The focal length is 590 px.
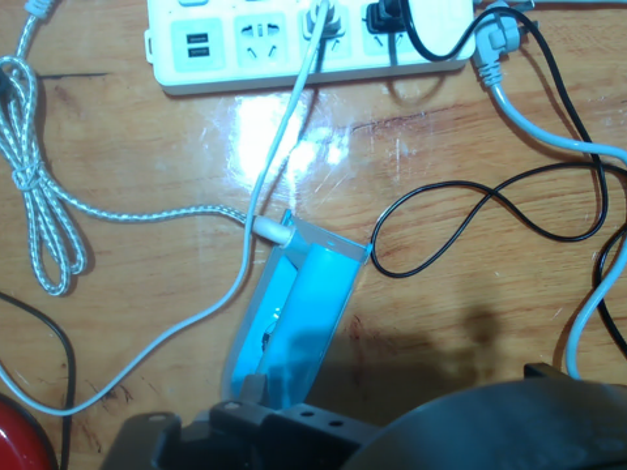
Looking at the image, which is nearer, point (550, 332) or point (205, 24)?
point (205, 24)

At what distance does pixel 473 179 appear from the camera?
0.429 metres

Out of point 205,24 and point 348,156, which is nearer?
point 205,24

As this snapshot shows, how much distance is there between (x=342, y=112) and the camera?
42.5cm

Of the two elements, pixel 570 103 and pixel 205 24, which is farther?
pixel 570 103

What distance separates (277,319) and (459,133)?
19.5cm

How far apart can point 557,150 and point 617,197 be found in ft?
0.178

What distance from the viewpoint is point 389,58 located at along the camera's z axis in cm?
39.5

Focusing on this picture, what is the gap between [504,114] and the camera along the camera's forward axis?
0.429 m

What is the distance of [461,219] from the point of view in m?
0.430

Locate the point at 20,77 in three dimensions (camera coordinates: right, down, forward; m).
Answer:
(-0.207, -0.111, 0.412)

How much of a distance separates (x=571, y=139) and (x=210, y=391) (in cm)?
31.6

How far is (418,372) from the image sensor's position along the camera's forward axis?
43.0 centimetres

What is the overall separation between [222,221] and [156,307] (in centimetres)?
7.9

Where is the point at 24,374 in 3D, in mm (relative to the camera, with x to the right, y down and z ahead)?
(-208, 100, 417)

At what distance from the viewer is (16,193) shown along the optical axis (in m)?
0.416

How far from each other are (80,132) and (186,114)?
0.252 feet

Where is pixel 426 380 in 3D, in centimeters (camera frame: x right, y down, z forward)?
(8.1, 10.5, 43.1)

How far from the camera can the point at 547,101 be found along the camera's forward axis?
431mm

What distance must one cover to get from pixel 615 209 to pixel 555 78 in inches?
4.09

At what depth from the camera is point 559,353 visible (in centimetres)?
43.4
